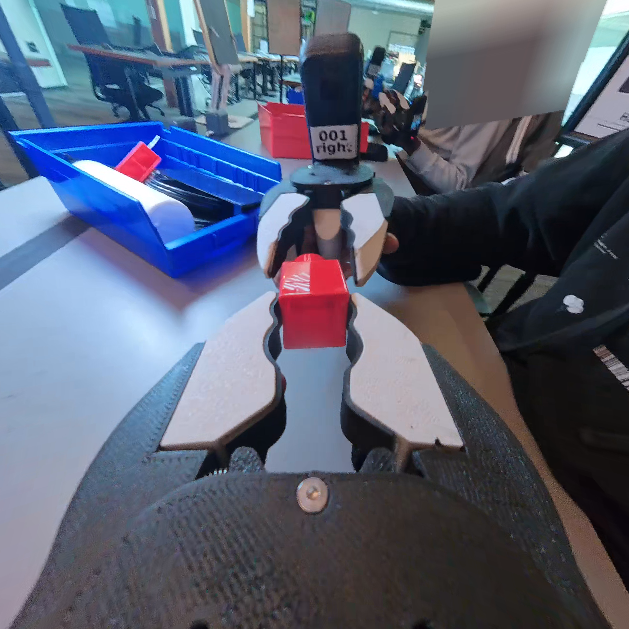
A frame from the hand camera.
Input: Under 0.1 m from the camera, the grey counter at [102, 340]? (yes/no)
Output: no
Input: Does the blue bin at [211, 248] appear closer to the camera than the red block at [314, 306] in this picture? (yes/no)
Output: no
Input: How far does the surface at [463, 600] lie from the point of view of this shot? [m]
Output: 0.039 m
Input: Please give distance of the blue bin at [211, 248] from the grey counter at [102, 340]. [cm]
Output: 15.7 cm
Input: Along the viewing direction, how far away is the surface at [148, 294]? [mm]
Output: 308 mm
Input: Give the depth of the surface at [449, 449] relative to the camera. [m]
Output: 0.062 m
